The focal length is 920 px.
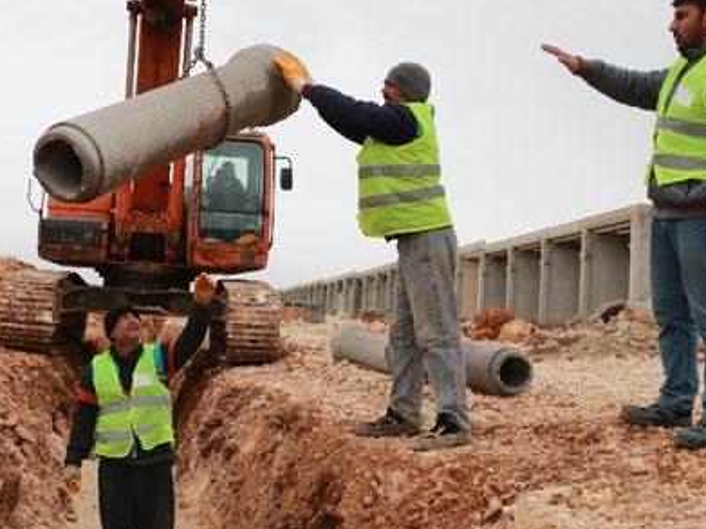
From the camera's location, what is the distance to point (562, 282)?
26579mm

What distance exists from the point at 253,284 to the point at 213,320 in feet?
2.47

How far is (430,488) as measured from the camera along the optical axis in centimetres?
432

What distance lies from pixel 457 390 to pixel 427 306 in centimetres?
49

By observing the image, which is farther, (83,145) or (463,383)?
(463,383)

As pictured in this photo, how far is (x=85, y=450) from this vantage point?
540 centimetres

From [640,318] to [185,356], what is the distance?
1184cm

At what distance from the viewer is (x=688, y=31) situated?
4598 millimetres

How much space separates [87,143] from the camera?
14.2 ft

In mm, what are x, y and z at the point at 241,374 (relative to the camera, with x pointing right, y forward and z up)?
(-1189, 9718, -1170)

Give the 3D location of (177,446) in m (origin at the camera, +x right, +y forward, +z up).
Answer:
(-1.89, 9.82, -1.97)

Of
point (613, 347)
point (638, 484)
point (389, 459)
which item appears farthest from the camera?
point (613, 347)

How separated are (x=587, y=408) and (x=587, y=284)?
18565 millimetres

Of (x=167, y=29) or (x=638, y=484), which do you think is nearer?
(x=638, y=484)

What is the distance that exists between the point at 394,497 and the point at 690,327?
71.5 inches

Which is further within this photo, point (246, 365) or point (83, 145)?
point (246, 365)

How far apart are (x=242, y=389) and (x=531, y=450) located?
444 cm

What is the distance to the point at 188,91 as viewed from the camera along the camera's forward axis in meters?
4.96

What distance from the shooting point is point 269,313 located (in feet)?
34.0

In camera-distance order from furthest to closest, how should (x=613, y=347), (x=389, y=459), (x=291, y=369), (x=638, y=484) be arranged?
(x=613, y=347), (x=291, y=369), (x=389, y=459), (x=638, y=484)

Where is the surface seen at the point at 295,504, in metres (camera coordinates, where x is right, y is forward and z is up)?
(-0.35, 5.54, -1.46)

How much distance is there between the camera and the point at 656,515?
3.43 metres

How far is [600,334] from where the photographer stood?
13681mm
